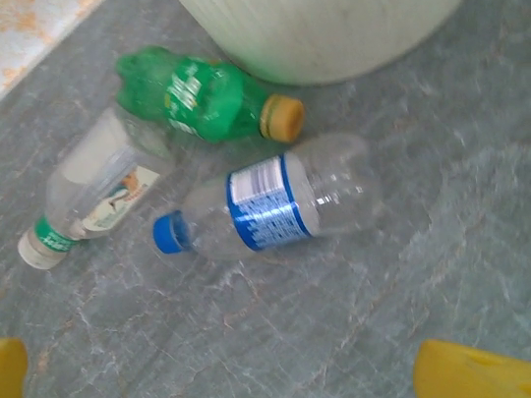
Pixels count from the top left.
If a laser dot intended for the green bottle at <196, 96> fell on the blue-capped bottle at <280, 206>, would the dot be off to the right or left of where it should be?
Right.

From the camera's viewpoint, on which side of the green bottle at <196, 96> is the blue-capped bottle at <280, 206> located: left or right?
Right.

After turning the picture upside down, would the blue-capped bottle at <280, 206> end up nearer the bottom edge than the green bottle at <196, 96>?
No.

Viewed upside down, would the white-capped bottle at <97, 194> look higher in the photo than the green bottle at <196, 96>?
Yes.

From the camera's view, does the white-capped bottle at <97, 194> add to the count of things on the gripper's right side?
No.

